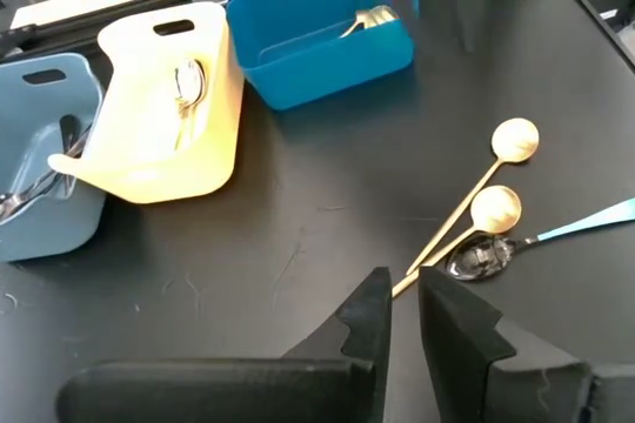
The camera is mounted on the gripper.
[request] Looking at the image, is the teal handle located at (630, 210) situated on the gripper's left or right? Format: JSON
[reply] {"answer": "right"}
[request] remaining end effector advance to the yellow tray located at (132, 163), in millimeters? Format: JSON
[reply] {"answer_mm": 219}
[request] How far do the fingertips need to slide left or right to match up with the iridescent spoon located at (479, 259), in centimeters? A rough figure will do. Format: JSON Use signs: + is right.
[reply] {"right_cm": 8}
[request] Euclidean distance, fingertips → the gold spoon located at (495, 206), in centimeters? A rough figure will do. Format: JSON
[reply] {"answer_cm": 22}
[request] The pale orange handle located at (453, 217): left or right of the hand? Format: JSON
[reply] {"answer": "right"}
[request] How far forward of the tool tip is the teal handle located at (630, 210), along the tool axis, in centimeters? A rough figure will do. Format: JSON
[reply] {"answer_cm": 19}
